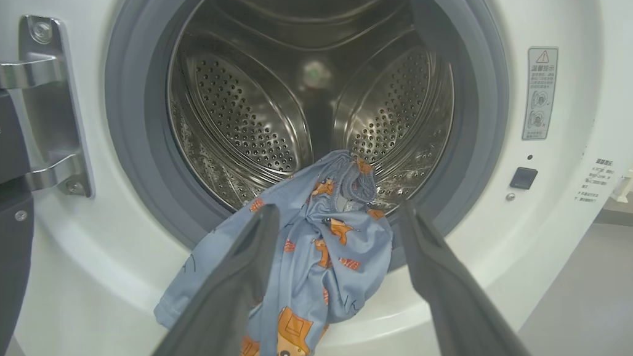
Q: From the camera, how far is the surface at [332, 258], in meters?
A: About 0.302 meters.
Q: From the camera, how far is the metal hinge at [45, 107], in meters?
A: About 0.230 meters.
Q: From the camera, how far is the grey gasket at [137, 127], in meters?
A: About 0.247 meters.
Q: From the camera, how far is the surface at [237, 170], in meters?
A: About 0.624 meters.
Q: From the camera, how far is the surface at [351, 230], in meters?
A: About 0.340 meters.
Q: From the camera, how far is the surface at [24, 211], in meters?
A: About 0.222 meters.
